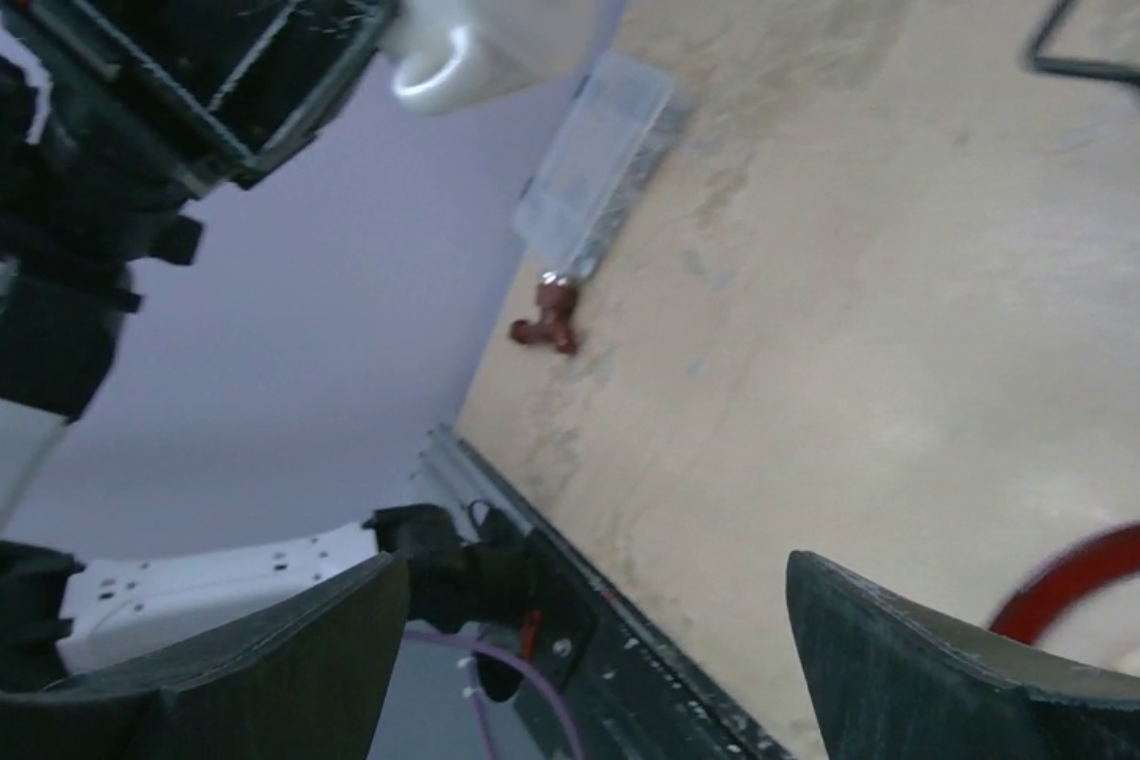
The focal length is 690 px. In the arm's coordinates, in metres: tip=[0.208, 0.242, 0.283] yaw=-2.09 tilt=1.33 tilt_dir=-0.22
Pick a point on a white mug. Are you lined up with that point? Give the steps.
White mug: pixel (471, 51)
Spot straight below the gripper: (1061, 639)
Gap right in the picture ≈ -0.025 m
Gap up in the picture ≈ 0.159 m
Picture right, in the arm's axes = (cos(yaw), sin(yaw)) = (cos(-2.09), sin(-2.09)) = (-0.496, -0.868)
Picture up, in the arm's axes = (-sin(yaw), cos(yaw)) = (0.868, -0.496)
Move = gap right × picture right + gap up × picture up = -0.025 × (-0.496, -0.868) + 0.159 × (0.868, -0.496) = (0.150, -0.057) m
Goal = tip + move = (0.208, 0.242) + (0.150, -0.057) = (0.358, 0.185) m
Length of the move = √(0.150² + (-0.057)²) = 0.160 m
Lined up (within 0.02 m)? 0.160 ≥ 0.02, so no
